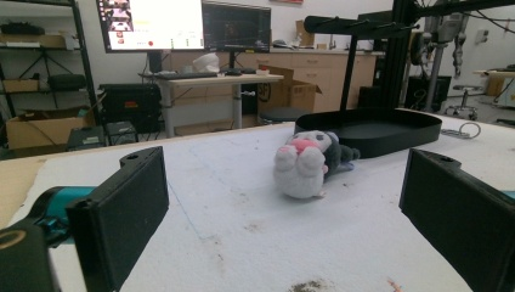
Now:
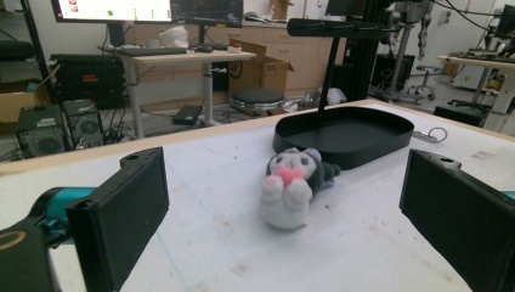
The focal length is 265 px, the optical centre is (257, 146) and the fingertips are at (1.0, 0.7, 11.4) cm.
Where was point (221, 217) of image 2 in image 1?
[238, 189]
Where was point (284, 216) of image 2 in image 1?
[297, 182]
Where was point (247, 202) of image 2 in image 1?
[264, 180]
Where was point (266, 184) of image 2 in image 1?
[280, 151]
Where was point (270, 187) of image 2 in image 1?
[283, 154]
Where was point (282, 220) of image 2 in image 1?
[296, 187]
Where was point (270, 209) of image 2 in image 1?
[283, 176]
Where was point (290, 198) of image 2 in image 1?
[303, 163]
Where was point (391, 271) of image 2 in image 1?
[410, 236]
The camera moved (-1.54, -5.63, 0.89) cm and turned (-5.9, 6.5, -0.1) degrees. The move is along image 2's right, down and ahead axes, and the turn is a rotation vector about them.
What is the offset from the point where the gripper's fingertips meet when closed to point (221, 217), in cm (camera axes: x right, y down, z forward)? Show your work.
Match in image 1: (238, 189)
Lens distortion: small
Corrected for the turn = (238, 189) rotated by (5.9, -6.5, 0.1) degrees = (208, 162)
Shift in y = 162 − 217 = -55 px
Pixels from centre = 162 − 146 = 16 px
Depth = (focal length × move down − pixels from centre × move ahead) / shift = (265 × (-5.63) − 16 × 0.89) / (-55) = (-1491.95 − 14.24) / (-55) = -1506.19 / (-55) = 27.4 cm
Right of the camera = (x − centre x) × depth / focal length = (221 − 257) × 27.4 / 265 = -3.7 cm
Down from the camera = (y − centre y) × depth / focal length = (217 − 146) × 27.4 / 265 = 7.3 cm
From the fingertips = (right, down, depth) − fingertips = (-3.7, 7.3, 27.4) − (1.0, 0.7, 11.4) = (-4.7, 6.6, 16.0) cm
Would closing now pinch that exact spot? no
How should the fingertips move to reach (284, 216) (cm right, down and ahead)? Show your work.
Match in image 1: (297, 182)
Lens distortion: small
Corrected for the turn = (297, 182) rotated by (5.9, -6.5, 0.1) degrees = (266, 154)
Shift in y = 154 − 216 = -62 px
Pixels from centre = 154 − 146 = 8 px
Depth = (focal length × move down − pixels from centre × move ahead) / shift = (265 × (-5.63) − 8 × 0.89) / (-62) = (-1491.95 − 7.12) / (-62) = -1499.07 / (-62) = 24.2 cm
Right of the camera = (x − centre x) × depth / focal length = (284 − 257) × 24.2 / 265 = 2.5 cm
Down from the camera = (y − centre y) × depth / focal length = (216 − 146) × 24.2 / 265 = 6.4 cm
From the fingertips = (right, down, depth) − fingertips = (2.5, 6.4, 24.2) − (1.0, 0.7, 11.4) = (1.5, 5.7, 12.8) cm
Would closing now pinch that exact spot? no
